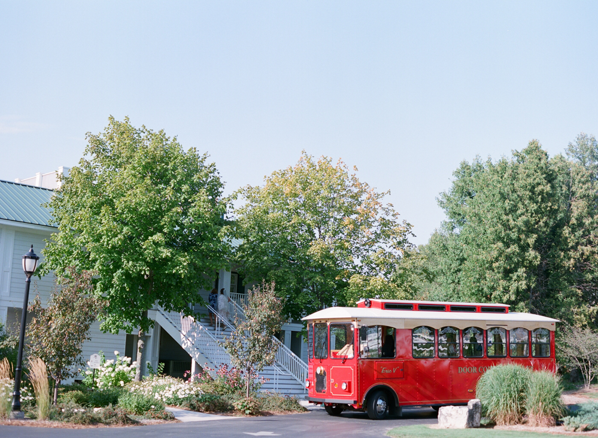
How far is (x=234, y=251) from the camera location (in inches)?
1066

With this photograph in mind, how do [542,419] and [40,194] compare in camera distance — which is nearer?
[542,419]

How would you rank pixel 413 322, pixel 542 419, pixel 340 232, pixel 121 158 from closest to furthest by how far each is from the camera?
pixel 542 419 → pixel 413 322 → pixel 121 158 → pixel 340 232

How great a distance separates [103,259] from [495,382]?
1237 cm

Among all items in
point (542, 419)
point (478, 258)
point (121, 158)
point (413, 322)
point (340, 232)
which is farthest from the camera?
point (478, 258)

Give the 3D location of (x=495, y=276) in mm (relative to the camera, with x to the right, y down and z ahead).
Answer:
(10577, 3102, 32500)

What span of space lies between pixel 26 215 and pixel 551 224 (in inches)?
1041

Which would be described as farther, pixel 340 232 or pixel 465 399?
pixel 340 232

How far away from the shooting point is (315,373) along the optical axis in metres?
18.0

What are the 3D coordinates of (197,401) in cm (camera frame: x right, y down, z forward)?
(-297, 533, 1769)

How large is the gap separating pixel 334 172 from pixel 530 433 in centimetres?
1542

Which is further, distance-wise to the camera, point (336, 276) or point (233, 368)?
point (336, 276)

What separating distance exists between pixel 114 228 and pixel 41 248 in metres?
5.81

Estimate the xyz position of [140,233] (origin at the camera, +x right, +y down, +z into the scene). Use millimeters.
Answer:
(-5365, 496, 20469)

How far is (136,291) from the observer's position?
67.2 ft

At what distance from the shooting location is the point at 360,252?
25.8 m

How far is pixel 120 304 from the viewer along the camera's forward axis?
20.4 meters

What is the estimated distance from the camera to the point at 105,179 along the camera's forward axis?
21.8 m

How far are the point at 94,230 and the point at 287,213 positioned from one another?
891 centimetres

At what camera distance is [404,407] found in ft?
69.9

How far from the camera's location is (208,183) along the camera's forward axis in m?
22.9

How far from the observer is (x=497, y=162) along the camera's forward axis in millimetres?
36688

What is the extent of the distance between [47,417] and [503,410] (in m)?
10.5
